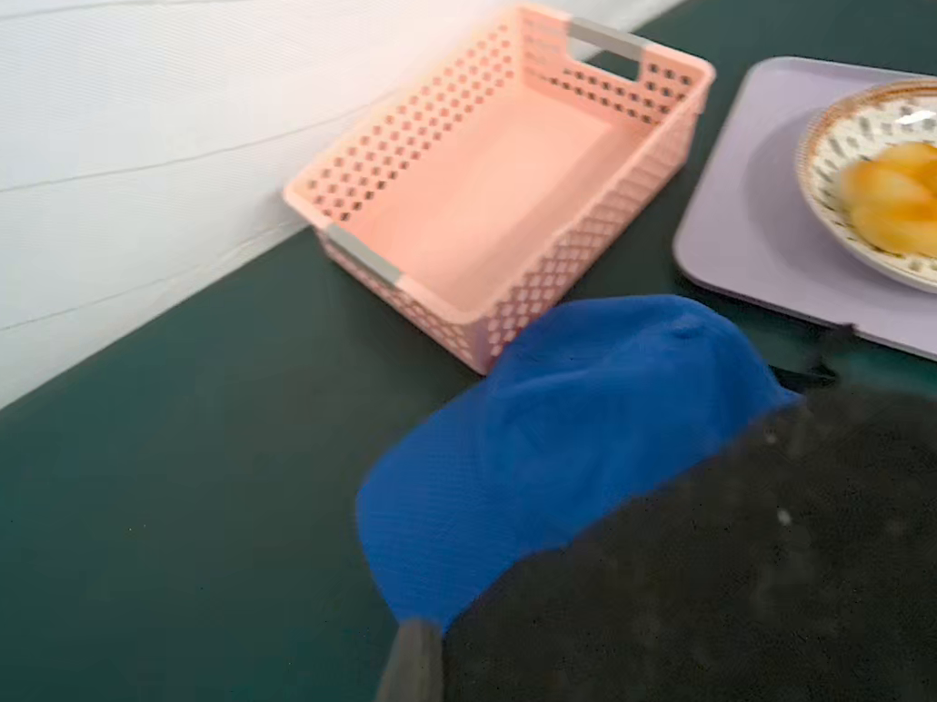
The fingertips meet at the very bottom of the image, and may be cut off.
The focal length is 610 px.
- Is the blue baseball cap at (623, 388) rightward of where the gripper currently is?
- yes
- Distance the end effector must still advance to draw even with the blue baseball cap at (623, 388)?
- Around 20.6 cm forward.
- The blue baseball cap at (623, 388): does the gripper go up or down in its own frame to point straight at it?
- Move down.
